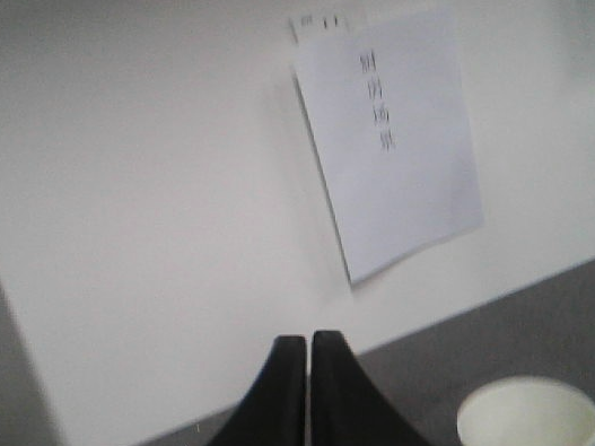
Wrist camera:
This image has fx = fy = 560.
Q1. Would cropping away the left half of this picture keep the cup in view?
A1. yes

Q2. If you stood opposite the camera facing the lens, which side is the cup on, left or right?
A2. left

